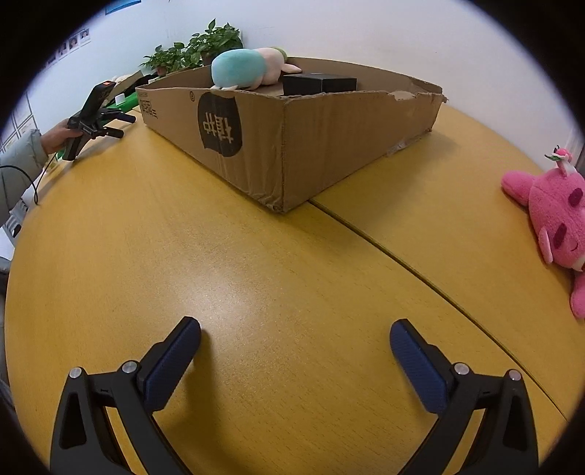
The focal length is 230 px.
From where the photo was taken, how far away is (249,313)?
0.124 metres

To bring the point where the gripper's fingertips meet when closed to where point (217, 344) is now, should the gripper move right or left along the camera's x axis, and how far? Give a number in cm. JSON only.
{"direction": "left", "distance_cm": 4.4}

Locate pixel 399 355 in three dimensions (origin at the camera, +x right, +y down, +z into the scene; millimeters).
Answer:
(54, 53, 97)

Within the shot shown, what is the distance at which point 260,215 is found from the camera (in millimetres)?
170

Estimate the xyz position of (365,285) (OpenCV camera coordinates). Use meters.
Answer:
(0.045, 0.020, 0.134)

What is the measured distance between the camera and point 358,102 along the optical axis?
0.128 meters

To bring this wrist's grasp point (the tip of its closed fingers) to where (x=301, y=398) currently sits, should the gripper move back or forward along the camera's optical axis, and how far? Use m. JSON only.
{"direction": "back", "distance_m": 0.033}

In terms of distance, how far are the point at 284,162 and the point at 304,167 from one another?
0.021 meters

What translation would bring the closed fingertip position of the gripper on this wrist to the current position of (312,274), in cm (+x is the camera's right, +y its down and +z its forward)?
(1.0, -2.3, 1.0)

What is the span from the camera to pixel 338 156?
0.162 meters

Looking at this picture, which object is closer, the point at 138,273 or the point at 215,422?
the point at 215,422

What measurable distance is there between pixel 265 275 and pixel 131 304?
0.100 metres

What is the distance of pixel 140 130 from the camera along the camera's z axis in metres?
0.331

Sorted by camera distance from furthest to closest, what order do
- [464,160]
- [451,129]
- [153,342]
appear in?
[451,129] → [464,160] → [153,342]

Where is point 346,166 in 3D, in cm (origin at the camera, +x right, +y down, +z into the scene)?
(4.6, -7.5, 18.1)

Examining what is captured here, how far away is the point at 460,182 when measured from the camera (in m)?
0.210

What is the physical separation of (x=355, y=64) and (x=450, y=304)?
43.9 cm

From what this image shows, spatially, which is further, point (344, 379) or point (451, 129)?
point (451, 129)

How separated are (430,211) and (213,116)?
201 mm

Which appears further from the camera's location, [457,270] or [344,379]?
[457,270]

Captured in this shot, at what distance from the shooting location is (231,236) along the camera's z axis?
0.517 ft

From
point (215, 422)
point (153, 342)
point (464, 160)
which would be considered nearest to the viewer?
point (215, 422)

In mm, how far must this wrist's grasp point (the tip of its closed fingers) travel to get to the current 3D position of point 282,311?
10

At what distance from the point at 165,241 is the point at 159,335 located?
0.076 m

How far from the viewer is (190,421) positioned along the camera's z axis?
0.084 metres

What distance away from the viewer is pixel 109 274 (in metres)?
0.137

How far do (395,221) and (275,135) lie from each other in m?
0.113
